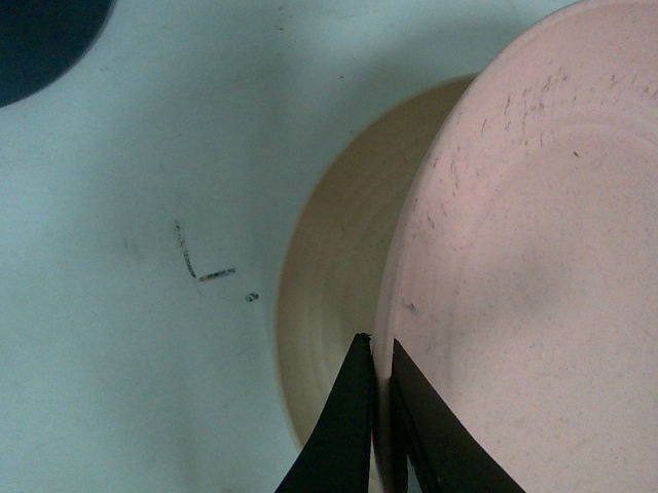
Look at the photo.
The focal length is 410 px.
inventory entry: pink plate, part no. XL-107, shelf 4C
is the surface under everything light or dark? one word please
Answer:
light
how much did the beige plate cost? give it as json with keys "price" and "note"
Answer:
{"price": null, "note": "can't tell the price from the photo"}
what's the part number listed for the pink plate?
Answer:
the part number listed is XL-107.
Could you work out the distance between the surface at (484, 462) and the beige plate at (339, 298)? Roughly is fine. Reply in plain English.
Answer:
I get 112 millimeters.
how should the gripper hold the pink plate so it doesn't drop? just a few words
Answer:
grip the rim firmly, move slowly
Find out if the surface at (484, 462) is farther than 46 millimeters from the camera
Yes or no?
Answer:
yes
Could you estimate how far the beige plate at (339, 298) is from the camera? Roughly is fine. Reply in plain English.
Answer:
173 millimeters from the camera.
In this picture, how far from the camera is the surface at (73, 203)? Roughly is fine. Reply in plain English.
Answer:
The depth is 174 millimeters.
